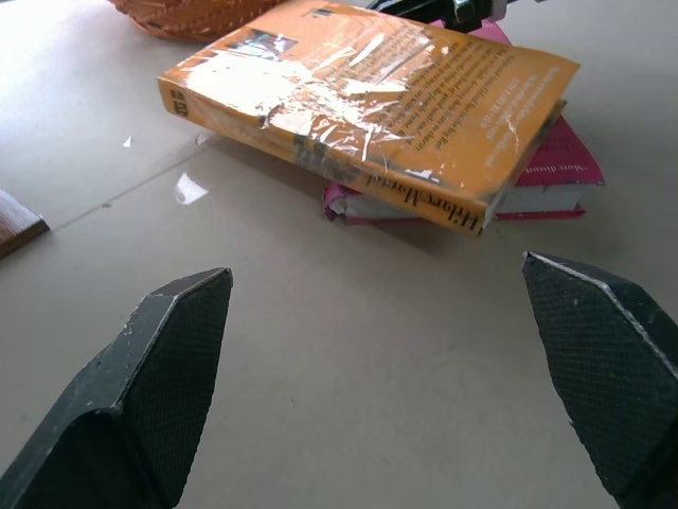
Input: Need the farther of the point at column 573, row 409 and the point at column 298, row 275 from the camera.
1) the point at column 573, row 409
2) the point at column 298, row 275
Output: 2
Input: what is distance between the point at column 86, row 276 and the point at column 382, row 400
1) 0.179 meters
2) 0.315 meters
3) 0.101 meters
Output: 1
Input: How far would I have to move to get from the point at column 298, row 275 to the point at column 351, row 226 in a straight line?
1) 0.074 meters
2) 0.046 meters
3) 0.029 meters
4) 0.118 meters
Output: 2
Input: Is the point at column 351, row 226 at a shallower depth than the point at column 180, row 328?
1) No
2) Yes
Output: 1
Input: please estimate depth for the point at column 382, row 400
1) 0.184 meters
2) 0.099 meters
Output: 1
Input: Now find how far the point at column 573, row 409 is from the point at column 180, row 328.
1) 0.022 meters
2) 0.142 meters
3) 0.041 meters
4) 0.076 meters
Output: 4
